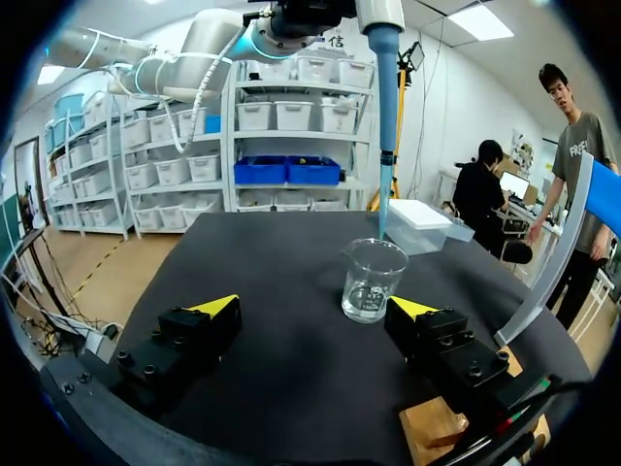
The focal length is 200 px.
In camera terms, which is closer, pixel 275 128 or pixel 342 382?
pixel 342 382

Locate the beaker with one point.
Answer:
(372, 282)

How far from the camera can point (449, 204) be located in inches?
75.33

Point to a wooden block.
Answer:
(437, 427)

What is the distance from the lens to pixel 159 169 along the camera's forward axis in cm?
140.4

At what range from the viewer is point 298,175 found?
5.086ft

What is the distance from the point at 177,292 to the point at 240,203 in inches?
65.25

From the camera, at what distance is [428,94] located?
71.99 inches

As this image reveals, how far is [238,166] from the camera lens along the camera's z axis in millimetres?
1481

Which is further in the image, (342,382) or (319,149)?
(319,149)

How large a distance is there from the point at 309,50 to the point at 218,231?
2.14 m

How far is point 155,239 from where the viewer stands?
164.9 centimetres

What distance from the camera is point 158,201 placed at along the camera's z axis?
1.70m

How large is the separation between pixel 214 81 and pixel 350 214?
419 millimetres

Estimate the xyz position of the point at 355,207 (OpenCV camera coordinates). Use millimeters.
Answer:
(421, -207, 2067)

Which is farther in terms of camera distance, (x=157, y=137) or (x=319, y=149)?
(x=319, y=149)

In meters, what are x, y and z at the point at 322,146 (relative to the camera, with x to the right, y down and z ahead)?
(0.085, -0.849, 2.024)

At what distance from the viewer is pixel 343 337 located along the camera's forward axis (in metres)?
0.20

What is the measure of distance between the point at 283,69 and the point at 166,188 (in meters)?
1.44
